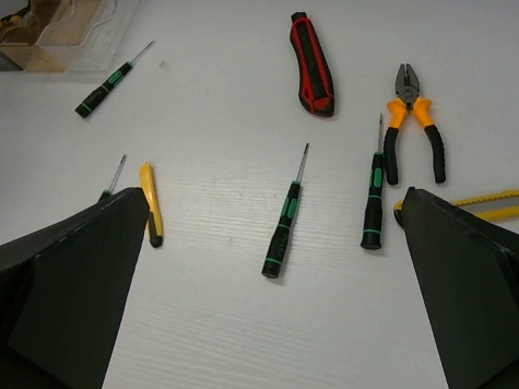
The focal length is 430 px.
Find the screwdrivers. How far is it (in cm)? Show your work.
Location: (282, 226)
Endpoints: (269, 278), (306, 143)
Apparent span = √((306 − 269)² + (278 − 143)²) = 140 px
Actual span ≈ 14.6 cm
Depth = focal length × actual span ÷ apparent span = 430 × 14.6 ÷ 140 = 44.8 cm
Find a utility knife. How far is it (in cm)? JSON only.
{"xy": [487, 201], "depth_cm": 38.2}
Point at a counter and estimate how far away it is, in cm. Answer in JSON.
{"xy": [255, 336], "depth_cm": 38.1}
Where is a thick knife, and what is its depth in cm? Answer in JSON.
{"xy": [310, 77], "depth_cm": 48.5}
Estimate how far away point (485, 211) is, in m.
0.377
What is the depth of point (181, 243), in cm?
44.4
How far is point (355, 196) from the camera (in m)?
0.421
